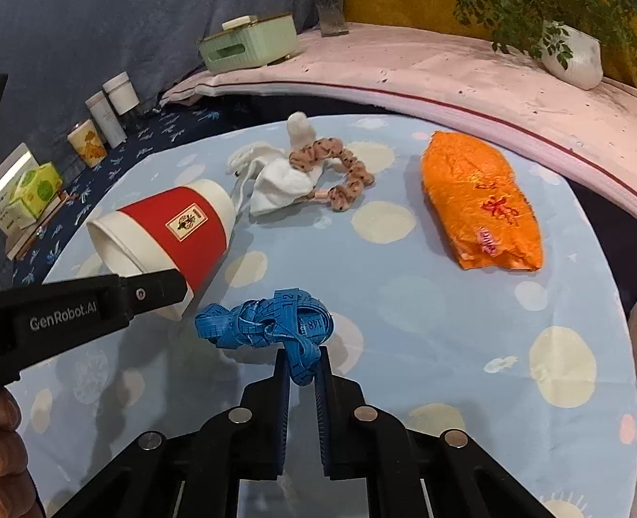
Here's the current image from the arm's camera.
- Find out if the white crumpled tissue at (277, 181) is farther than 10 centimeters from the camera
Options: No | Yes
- Yes
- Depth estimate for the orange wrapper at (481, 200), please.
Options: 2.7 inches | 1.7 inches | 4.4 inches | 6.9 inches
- 6.9 inches
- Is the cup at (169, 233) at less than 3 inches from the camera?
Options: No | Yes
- No
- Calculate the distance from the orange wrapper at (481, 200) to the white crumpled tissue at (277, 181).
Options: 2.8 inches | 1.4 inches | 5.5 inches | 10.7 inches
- 5.5 inches
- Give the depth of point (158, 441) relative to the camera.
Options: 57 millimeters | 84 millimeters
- 57 millimeters
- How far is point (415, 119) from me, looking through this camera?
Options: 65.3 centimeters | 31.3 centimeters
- 31.3 centimeters
